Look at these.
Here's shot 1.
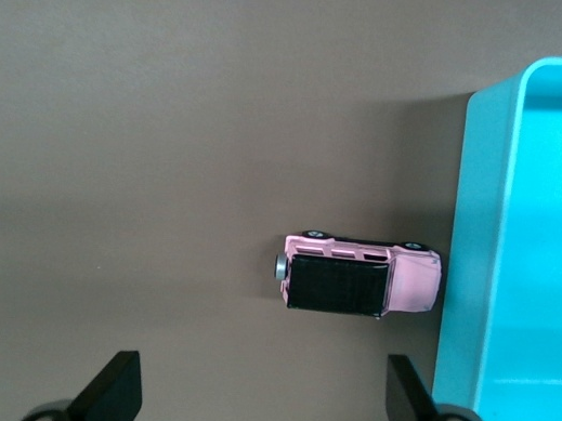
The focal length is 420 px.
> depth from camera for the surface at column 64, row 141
It's 12.1 in away.
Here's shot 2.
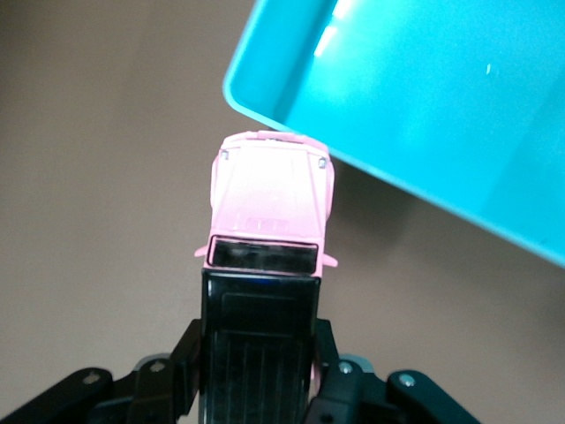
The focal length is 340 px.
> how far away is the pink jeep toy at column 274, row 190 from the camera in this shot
5.7 in.
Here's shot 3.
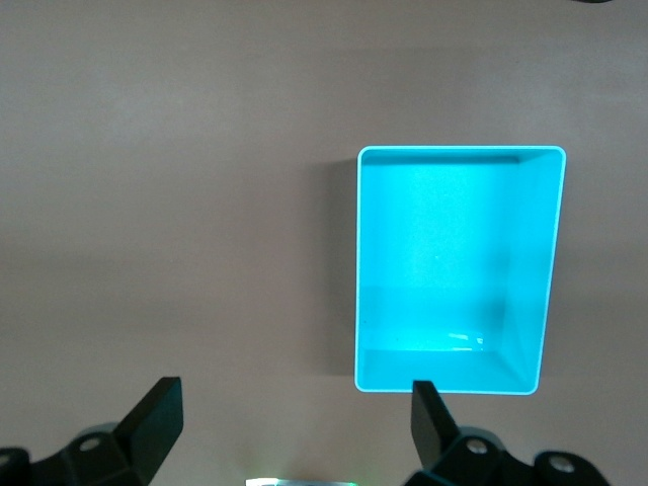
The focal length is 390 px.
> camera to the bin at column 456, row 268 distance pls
Roughly 22.1 in from the viewpoint.
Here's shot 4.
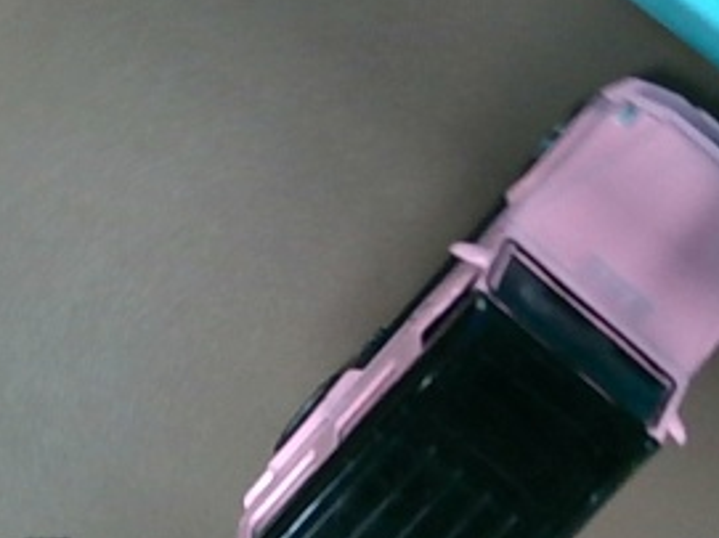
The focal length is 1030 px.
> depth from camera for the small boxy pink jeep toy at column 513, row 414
7.0 in or so.
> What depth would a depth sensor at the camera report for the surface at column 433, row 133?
I'd estimate 8.2 in.
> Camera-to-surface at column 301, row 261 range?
Depth: 8.5 in.
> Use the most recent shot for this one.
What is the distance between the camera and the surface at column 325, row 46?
It's 8.2 in away.
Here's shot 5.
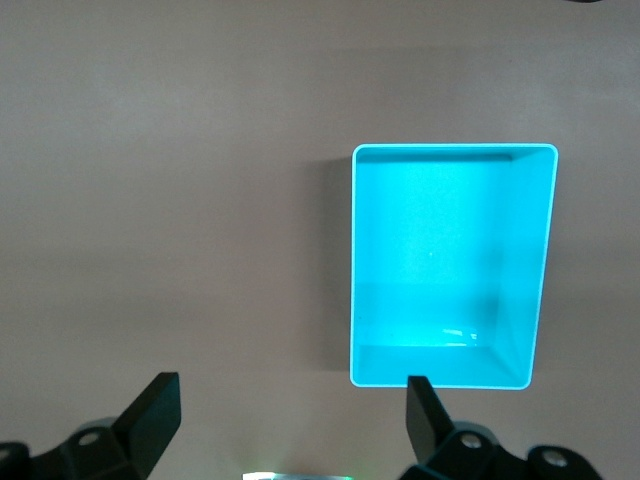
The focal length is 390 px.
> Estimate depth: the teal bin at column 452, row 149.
18.1 in from the camera.
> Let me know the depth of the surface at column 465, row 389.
Estimated at 23.4 in.
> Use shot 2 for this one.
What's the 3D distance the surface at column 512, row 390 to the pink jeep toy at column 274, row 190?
Approximately 12.1 in.
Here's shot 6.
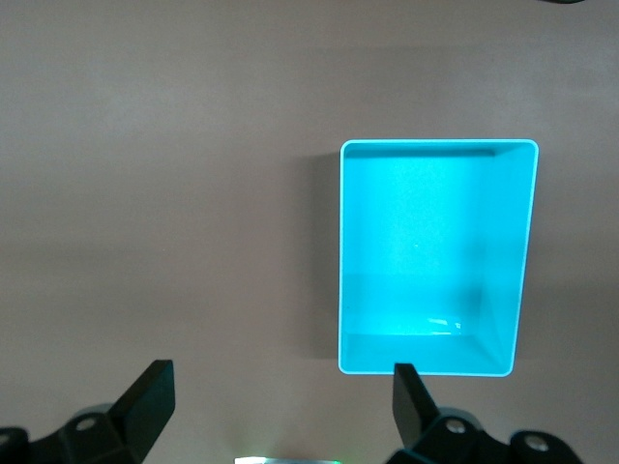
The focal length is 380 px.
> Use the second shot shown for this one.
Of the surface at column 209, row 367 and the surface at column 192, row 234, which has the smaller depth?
Pretty sure it's the surface at column 209, row 367.
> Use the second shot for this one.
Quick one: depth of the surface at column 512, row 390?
11.8 in or so.
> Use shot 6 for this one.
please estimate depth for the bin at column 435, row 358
About 20.8 in from the camera.
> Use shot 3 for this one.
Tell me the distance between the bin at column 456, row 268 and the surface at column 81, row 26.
Close to 23.9 in.
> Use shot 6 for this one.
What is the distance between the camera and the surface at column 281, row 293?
Its depth is about 22.9 in.
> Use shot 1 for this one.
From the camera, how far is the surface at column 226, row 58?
Close to 11.4 in.
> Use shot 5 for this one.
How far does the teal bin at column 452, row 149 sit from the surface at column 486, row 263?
7.5 in or so.
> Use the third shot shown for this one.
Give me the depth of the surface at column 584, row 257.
Maybe 21.4 in.
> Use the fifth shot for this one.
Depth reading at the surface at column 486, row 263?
About 21.9 in from the camera.
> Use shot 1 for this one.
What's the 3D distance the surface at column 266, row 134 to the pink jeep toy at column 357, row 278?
Around 4.7 in, point to point.
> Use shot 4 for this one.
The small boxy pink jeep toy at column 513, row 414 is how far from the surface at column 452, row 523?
Somewhere around 0.9 in.
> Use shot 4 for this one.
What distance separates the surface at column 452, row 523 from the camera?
The depth is 7.2 in.
